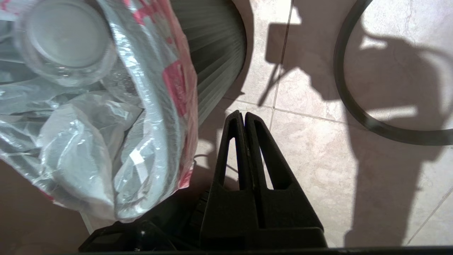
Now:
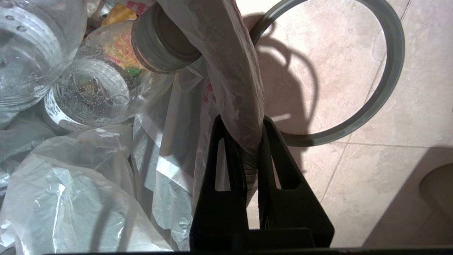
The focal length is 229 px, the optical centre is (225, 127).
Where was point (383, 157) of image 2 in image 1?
out of view
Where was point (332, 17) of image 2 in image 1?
out of view
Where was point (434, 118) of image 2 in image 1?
out of view
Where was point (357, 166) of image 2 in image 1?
out of view
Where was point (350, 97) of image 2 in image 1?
out of view
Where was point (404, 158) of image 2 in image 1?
out of view
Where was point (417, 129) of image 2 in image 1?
out of view
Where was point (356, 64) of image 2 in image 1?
out of view
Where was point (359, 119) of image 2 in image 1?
out of view
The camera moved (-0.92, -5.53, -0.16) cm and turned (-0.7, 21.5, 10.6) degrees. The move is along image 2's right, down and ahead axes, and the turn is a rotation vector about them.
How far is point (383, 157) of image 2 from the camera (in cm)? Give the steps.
In image 1: out of view, so can't triangulate
Depth: about 46.5 cm
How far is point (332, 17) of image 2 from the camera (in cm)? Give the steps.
In image 1: out of view, so can't triangulate
Depth: about 32.1 cm
